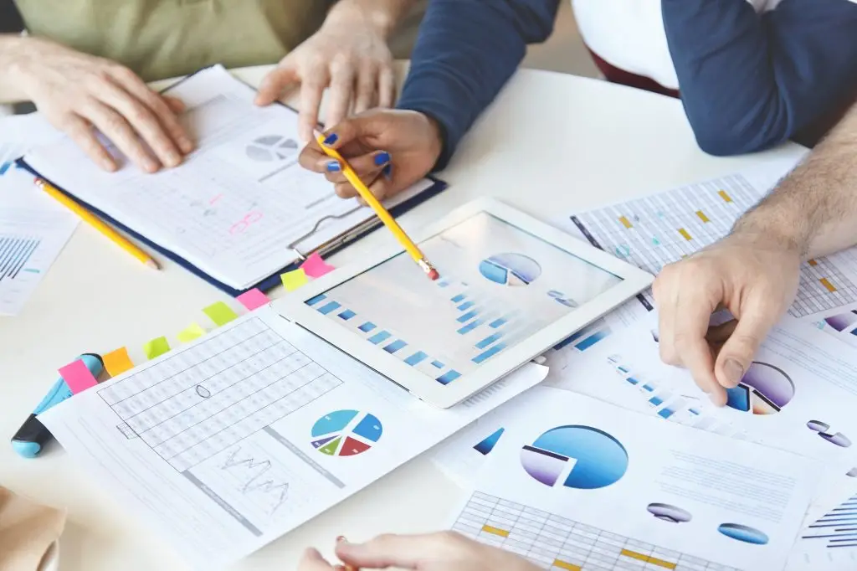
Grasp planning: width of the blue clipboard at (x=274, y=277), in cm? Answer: Maybe 18.8 centimetres.
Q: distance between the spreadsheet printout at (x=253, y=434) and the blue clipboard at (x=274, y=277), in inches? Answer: They're about 7.5 inches apart.
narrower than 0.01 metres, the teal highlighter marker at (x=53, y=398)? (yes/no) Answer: No.
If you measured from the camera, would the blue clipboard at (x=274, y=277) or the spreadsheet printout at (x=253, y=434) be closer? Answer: The spreadsheet printout is nearer.
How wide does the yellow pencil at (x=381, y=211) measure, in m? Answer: Looks like 0.008 metres.
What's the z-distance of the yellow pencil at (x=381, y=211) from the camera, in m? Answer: I'd say 1.149 metres.
